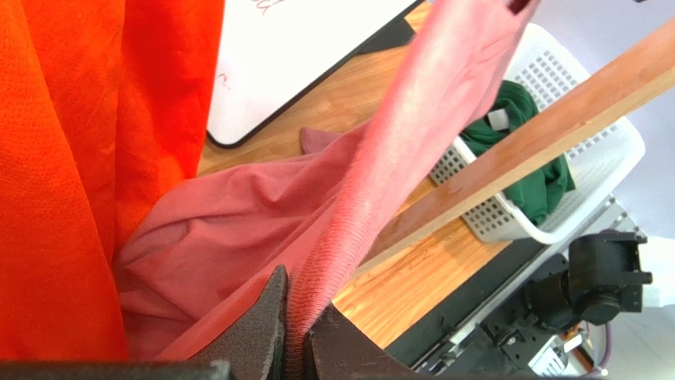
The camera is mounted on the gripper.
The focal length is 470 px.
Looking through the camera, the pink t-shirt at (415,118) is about 12 centimetres away.
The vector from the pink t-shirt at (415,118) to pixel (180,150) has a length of 33 centimetres.
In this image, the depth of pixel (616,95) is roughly 23 centimetres.
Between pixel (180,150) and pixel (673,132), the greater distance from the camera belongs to pixel (673,132).
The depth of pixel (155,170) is 38 centimetres.
